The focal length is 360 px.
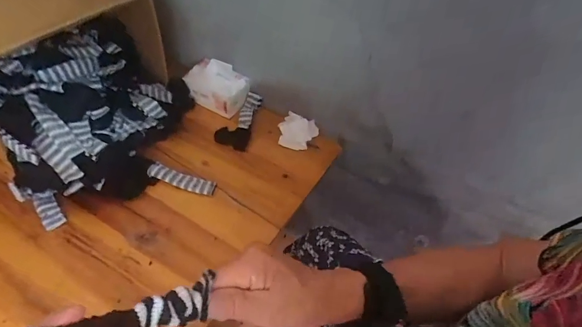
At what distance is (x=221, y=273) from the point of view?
29.5 centimetres

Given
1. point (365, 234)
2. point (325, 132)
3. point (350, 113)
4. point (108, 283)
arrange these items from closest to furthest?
point (108, 283) < point (350, 113) < point (325, 132) < point (365, 234)

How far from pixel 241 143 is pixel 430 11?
45.8cm

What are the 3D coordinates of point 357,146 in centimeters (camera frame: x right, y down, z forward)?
(14.4, -3.7, 79.1)

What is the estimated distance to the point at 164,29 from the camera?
1.06 m

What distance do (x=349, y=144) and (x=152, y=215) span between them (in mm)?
425

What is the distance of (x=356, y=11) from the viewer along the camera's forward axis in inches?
17.77

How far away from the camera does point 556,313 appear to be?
229mm

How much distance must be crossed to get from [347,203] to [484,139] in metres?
0.33

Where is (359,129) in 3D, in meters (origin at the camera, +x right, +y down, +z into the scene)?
(0.141, -0.069, 0.753)

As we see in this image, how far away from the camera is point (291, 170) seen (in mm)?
757

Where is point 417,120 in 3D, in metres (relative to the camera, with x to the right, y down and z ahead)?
(0.243, -0.082, 0.710)

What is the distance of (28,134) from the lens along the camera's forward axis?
2.165 ft

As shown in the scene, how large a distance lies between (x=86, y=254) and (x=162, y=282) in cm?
14.0

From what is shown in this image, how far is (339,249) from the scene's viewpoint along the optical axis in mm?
624

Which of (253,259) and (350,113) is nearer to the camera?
(253,259)

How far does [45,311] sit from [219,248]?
272 millimetres

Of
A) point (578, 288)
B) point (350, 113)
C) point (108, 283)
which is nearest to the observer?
point (578, 288)

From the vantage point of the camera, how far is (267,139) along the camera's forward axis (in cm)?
80.9

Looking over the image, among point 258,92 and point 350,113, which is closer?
point 350,113

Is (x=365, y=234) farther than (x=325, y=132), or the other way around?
(x=365, y=234)

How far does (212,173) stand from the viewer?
2.404 feet

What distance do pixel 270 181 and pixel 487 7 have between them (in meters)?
0.46
